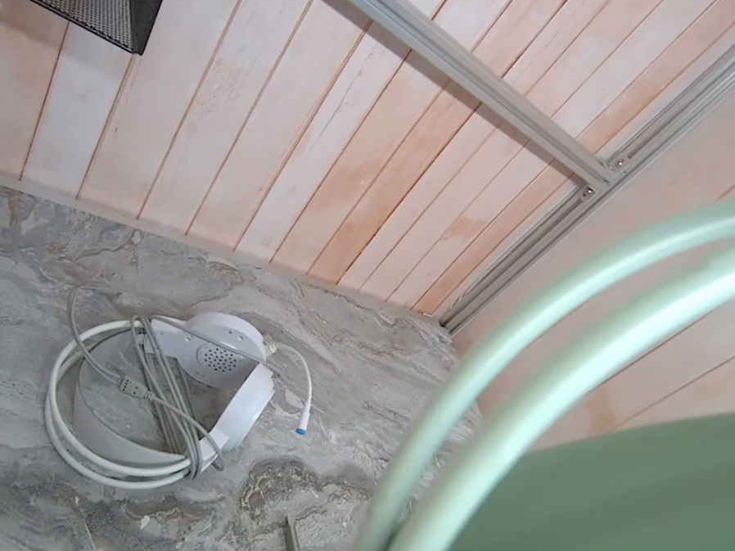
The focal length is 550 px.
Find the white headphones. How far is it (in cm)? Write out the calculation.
Location: (216, 346)
Endpoints: (153, 318), (166, 484)
Apparent size = √((166 - 153)² + (484 - 318)²) = 167 px
Actual size ≈ 17.1 cm
Distance = focal length · actual size / apparent size = 550 · 17.1 / 167 = 56.3 cm
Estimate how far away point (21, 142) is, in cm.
63.9
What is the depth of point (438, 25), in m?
0.64
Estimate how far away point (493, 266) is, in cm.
104.4
